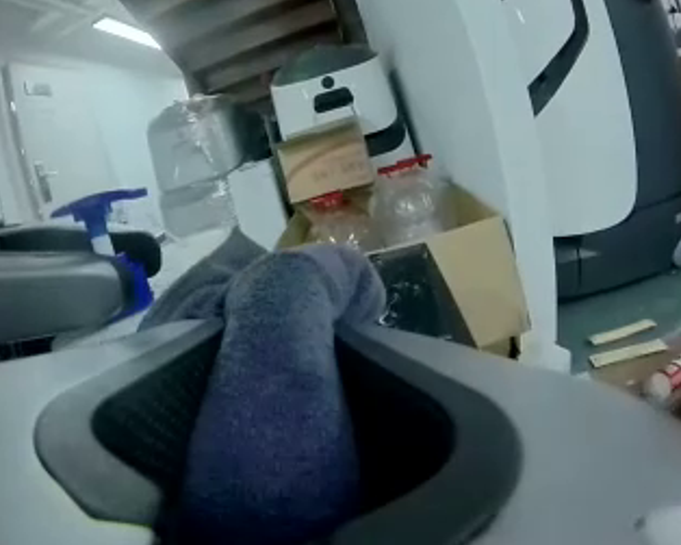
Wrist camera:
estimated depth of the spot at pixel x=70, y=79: 200.8 centimetres
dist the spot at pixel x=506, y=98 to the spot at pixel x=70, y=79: 342.6 centimetres
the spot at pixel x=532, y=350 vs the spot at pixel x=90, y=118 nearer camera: the spot at pixel x=532, y=350
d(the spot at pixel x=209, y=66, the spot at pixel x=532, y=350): 251.4 centimetres
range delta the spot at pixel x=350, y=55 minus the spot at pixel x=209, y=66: -83.4 centimetres
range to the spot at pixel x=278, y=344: 8.9 centimetres
